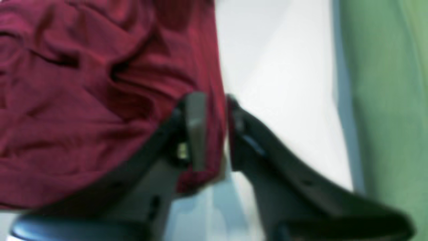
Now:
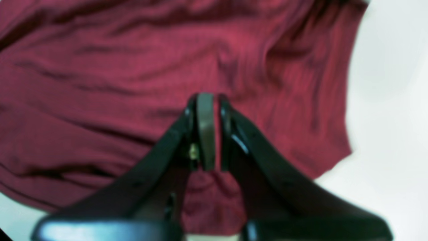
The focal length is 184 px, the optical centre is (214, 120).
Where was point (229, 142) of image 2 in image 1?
on the gripper
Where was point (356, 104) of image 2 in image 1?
hidden
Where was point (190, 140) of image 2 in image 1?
on the gripper
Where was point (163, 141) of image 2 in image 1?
on the gripper
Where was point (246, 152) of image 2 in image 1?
on the gripper
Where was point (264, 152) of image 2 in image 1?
on the gripper
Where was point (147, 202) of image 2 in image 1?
on the gripper
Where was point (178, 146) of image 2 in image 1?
on the gripper
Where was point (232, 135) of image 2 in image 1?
on the gripper
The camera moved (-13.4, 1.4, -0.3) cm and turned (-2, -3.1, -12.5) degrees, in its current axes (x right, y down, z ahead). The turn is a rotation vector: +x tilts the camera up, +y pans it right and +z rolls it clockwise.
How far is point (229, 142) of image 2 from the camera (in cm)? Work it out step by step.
Match in image 1: it moves with the camera, so can't triangulate
Estimated depth ≈ 9.0 cm
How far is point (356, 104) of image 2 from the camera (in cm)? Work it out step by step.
Match in image 1: hidden, so can't triangulate
Estimated depth ≈ 15.4 cm
